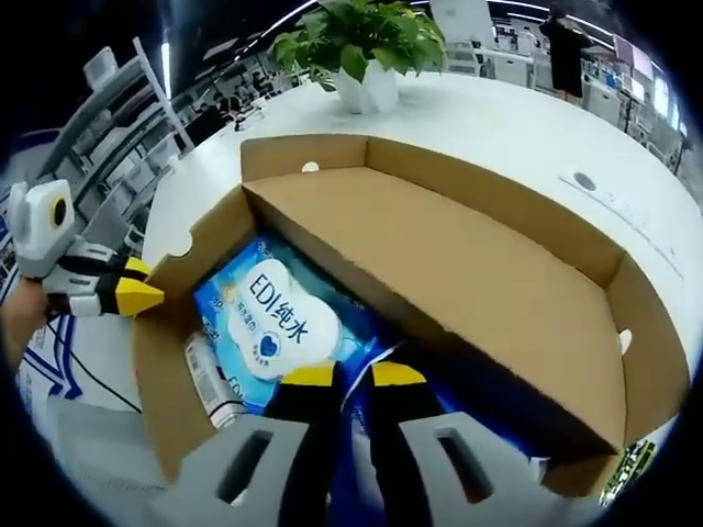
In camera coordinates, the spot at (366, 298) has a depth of eleven centimetres.
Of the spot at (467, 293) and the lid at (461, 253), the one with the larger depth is the lid at (461, 253).
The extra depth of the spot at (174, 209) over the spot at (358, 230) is thirty-seven centimetres.
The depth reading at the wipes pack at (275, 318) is fifteen centimetres.
